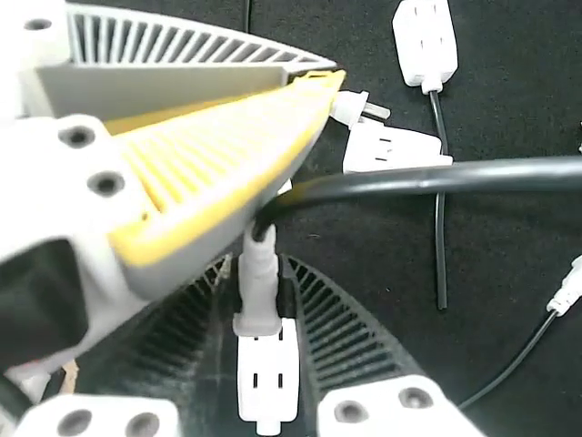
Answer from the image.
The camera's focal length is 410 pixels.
What's the camera's distance to the spot at x=560, y=202? Tell me briefly.
Roughly 23.8 cm from the viewpoint.
Distance of the outlet socket at x=268, y=377 from the lens? Tell me briefly.
About 20.4 cm.
depth check: the spot at x=313, y=43 vs the spot at x=164, y=83, which is farther
Tell me briefly.
Probably the spot at x=313, y=43.
Which is farther away in this picture, the spot at x=485, y=280 or the spot at x=418, y=412? Answer in a sentence.
The farther one is the spot at x=485, y=280.
Determine whether the spot at x=70, y=309 is located at a distance greater than 3 cm from the camera.
yep
